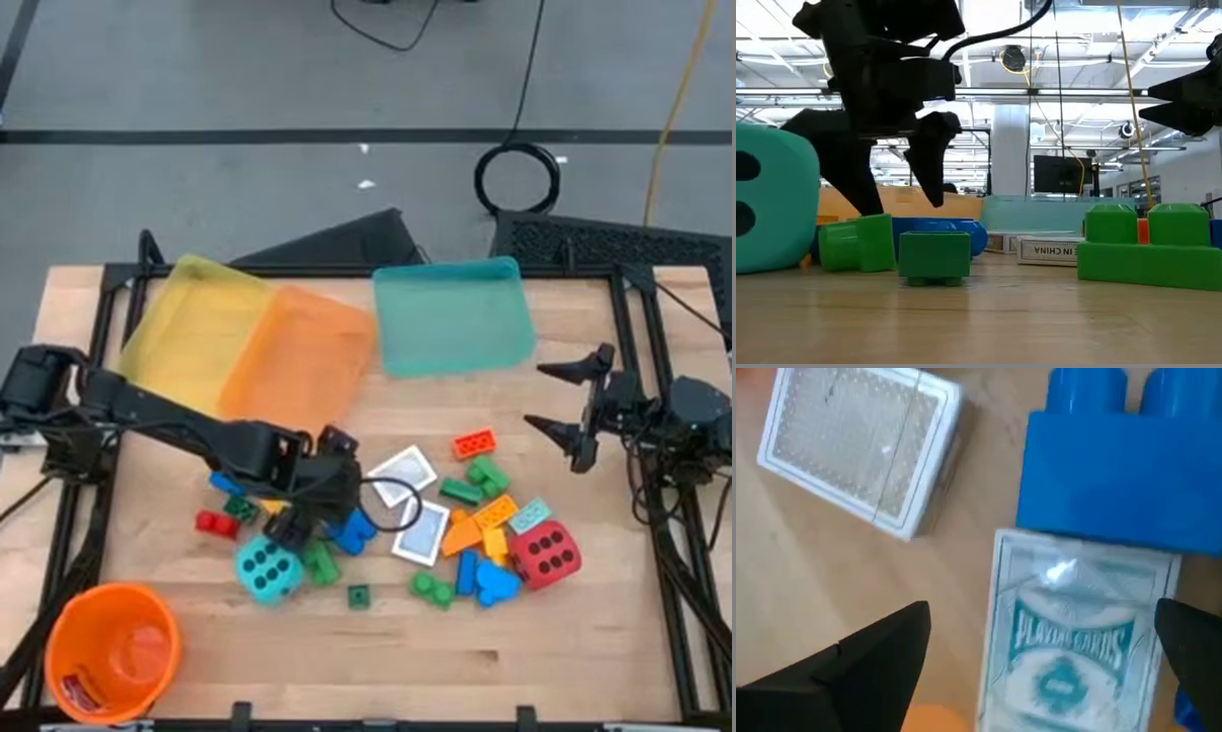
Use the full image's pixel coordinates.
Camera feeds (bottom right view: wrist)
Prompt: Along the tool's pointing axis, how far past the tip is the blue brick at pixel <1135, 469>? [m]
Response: 0.007 m

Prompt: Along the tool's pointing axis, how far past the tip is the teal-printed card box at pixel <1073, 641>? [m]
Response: 0.007 m

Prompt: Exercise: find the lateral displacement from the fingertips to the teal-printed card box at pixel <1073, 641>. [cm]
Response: right: 1.3 cm

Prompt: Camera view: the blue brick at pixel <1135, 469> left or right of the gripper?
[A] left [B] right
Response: B

